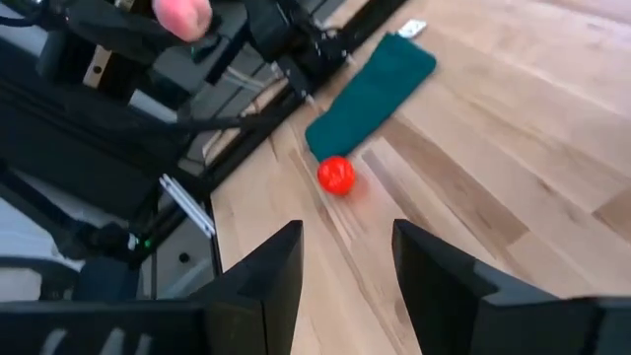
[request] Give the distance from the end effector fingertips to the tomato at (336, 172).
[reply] The tomato at (336, 172) lies roughly 333 millimeters from the fingertips.
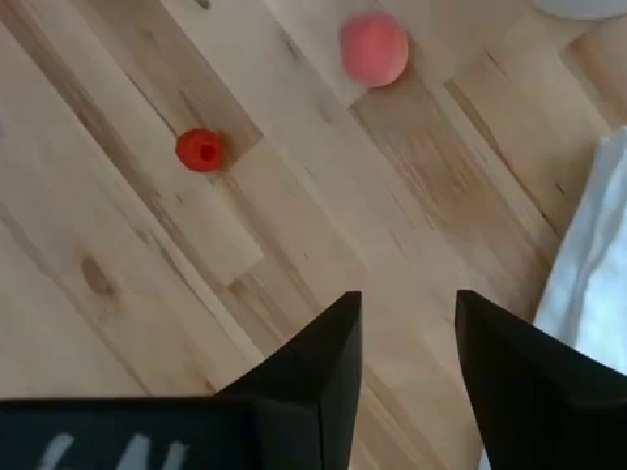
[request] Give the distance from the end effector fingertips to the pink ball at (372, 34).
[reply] The pink ball at (372, 34) lies roughly 126 millimeters from the fingertips.
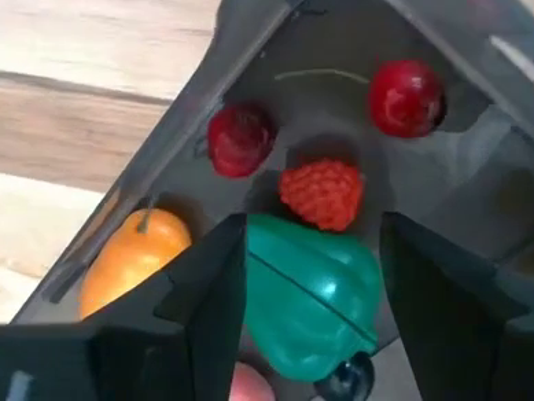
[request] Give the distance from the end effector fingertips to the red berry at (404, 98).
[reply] The red berry at (404, 98) lies roughly 46 millimeters from the fingertips.
